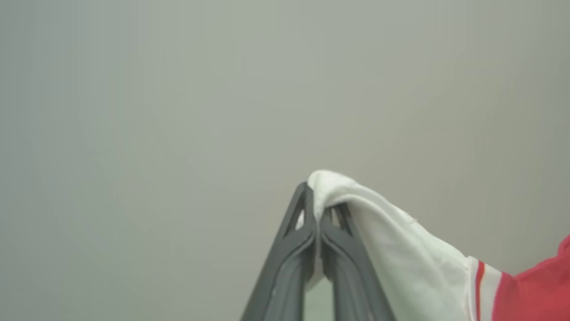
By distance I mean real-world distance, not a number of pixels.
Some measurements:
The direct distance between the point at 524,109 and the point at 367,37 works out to thirty-three centimetres.
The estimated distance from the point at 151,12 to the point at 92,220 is twenty-nine centimetres.
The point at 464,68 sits forty-nine centimetres from the camera.
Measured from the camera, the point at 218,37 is forty-three centimetres away.
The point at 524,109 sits fifty-two centimetres from the camera.
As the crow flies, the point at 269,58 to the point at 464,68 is thirty-three centimetres.
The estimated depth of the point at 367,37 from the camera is forty-six centimetres.
